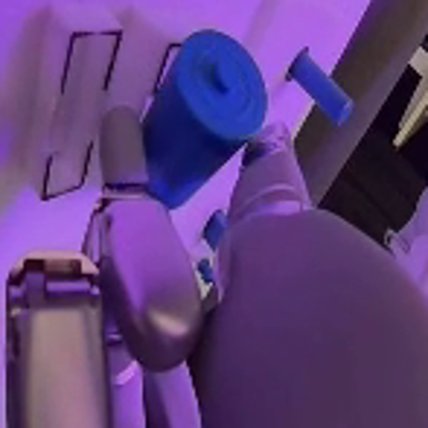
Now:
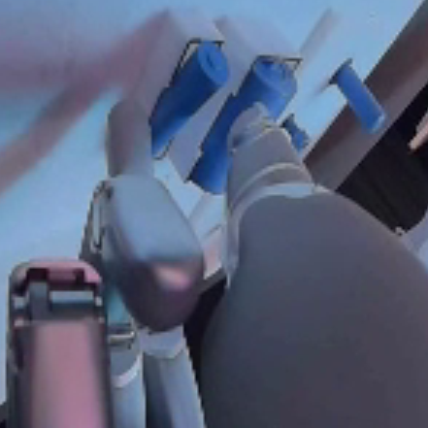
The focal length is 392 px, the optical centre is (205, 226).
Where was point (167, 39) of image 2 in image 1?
[60, 41]
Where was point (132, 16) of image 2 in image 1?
[10, 19]
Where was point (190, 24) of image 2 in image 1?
[85, 18]
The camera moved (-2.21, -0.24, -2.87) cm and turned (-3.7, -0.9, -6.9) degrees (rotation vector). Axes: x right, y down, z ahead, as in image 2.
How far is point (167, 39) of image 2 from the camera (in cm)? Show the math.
Match in image 1: (60, 41)
Lens distortion: too large to triangulate
Depth ≈ 13.4 cm
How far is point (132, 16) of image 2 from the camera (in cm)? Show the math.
Match in image 1: (10, 19)
Lens distortion: too large to triangulate
Depth ≈ 12.1 cm
